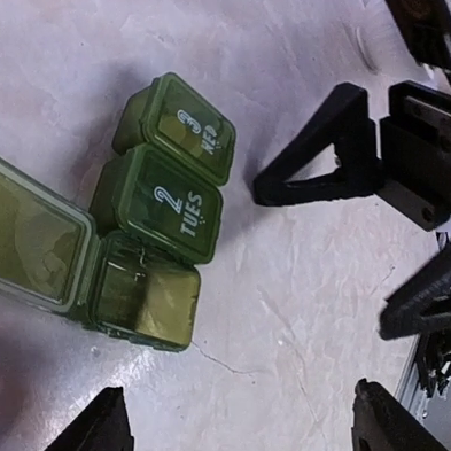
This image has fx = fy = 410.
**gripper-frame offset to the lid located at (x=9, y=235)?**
5.4 cm left; 4.3 cm up; 1.0 cm forward

